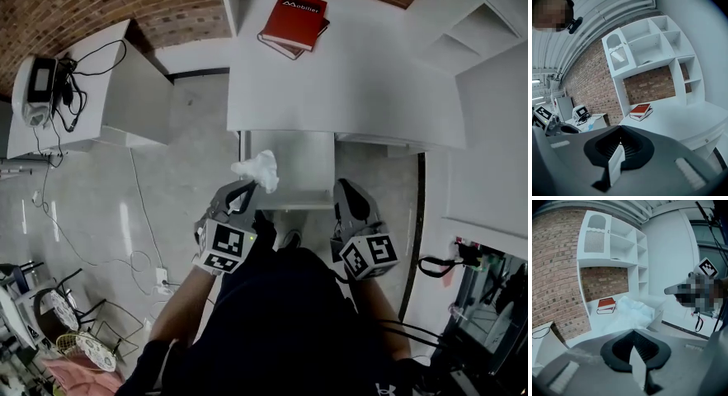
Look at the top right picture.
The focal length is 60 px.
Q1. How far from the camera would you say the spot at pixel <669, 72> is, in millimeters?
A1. Approx. 721 mm

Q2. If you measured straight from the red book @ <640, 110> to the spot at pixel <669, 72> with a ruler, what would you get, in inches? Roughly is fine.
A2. Approx. 27 in

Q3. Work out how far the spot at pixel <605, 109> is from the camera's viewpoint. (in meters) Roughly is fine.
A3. Approx. 1.14 m

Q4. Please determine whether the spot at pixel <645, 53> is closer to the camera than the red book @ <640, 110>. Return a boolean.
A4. False

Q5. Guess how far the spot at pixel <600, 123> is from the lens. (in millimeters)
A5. Approx. 924 mm

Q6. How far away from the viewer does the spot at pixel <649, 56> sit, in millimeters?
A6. Approx. 687 mm

